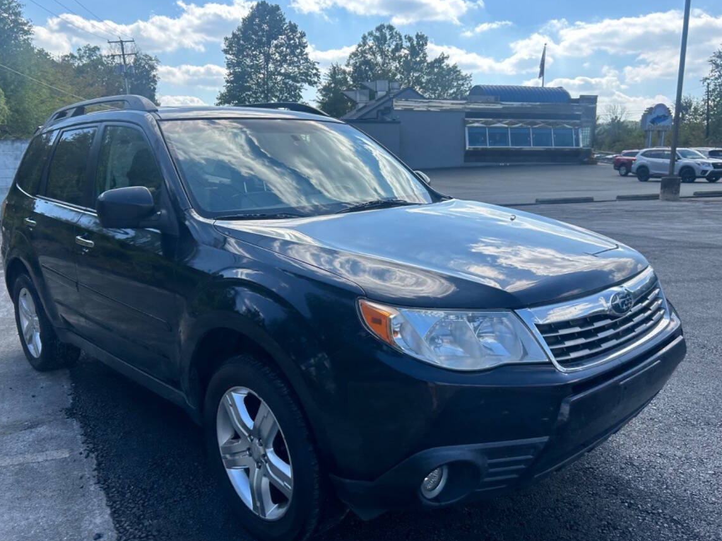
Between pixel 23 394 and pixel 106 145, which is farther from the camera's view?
pixel 23 394

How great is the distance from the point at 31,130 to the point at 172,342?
3721 cm

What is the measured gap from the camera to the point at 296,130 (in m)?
4.20

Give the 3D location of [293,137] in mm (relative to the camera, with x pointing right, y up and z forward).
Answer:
(-405, 799, 4107)

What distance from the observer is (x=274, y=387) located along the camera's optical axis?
263 cm

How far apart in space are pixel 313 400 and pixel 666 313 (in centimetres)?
181

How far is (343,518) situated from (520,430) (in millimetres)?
876

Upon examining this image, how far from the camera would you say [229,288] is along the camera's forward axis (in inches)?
113

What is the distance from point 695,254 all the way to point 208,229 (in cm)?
893

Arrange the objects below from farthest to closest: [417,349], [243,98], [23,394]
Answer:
[243,98], [23,394], [417,349]

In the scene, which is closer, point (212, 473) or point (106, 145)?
point (212, 473)

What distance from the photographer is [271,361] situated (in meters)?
2.74

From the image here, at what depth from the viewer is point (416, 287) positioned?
97.3 inches

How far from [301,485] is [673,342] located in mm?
1768

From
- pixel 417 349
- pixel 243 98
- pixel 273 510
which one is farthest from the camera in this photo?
pixel 243 98

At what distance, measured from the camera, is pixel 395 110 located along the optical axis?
45147 millimetres

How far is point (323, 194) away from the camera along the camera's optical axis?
3755 mm

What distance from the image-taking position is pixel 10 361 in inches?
224

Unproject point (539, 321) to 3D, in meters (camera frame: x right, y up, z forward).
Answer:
(0.64, -0.18, 2.46)

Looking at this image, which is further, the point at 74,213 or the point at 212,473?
the point at 74,213

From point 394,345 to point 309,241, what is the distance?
0.75 meters

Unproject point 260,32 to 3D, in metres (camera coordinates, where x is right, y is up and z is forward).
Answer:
(-11.67, 27.76, 79.63)

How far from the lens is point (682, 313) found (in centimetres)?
657
